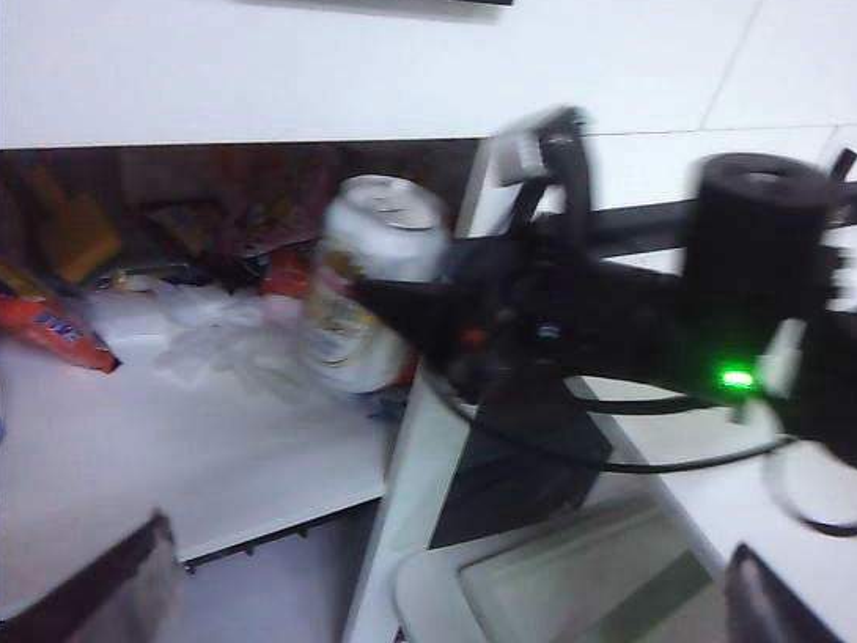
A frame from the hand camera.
**L/R offset to the can from the tips?**
60 millimetres left.

**After going 600 millimetres forward, am I still short of the can?**
No.

